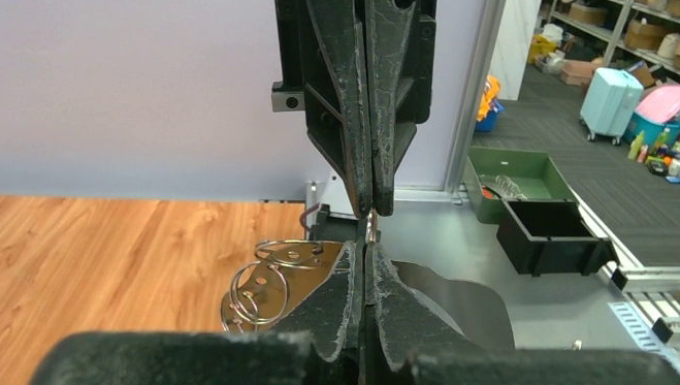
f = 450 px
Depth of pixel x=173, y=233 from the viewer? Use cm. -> about 74.1 cm
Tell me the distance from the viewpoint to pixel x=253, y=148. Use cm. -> about 85.3 cm
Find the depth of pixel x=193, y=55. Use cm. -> about 75.8 cm
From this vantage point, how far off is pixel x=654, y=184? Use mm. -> about 2809 mm
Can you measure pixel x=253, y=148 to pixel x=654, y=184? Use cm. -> about 297.8 cm
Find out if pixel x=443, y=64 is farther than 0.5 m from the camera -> yep
